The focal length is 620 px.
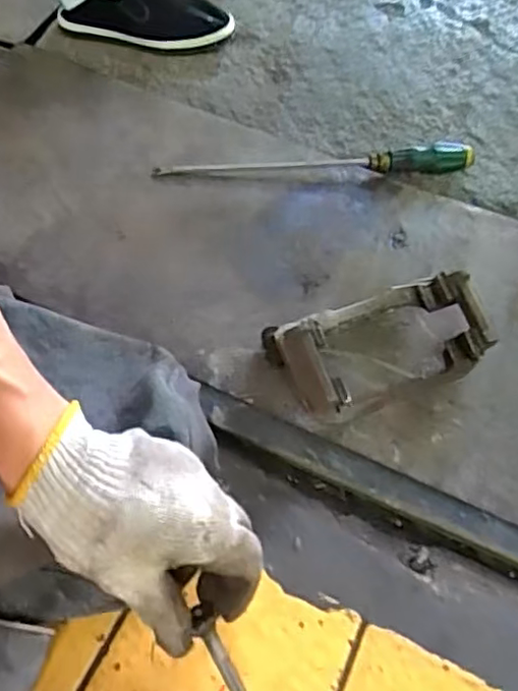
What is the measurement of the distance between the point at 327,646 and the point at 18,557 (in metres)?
0.220

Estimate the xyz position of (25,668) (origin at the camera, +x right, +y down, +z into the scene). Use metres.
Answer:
(-0.145, 0.201, 0.394)

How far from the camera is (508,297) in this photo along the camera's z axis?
66.3 cm

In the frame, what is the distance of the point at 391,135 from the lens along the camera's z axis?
31.63 inches

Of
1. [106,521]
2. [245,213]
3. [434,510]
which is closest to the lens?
[106,521]

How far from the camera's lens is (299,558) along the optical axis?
0.486 meters

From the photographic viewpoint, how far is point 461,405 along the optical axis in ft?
1.921

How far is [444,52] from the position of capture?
0.895 meters

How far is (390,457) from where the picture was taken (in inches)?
21.88

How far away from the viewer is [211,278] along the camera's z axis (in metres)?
0.652

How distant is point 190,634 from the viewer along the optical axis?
38.7cm

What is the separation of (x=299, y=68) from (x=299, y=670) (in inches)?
29.31

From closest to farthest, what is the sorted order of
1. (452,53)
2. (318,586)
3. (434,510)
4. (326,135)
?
(318,586), (434,510), (326,135), (452,53)

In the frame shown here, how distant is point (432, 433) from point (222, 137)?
0.459 m

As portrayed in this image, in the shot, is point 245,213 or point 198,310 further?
point 245,213

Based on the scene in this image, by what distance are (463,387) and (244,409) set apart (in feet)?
0.677

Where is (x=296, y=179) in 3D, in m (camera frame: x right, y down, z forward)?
(0.045, -0.200, 0.746)

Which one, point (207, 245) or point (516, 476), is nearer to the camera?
point (516, 476)

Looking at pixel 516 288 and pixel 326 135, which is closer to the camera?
pixel 516 288

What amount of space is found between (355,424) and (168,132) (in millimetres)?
464

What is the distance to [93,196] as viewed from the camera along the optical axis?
0.718m

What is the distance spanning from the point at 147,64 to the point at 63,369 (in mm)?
575

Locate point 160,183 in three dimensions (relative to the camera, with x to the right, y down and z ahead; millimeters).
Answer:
(-118, -194, 737)
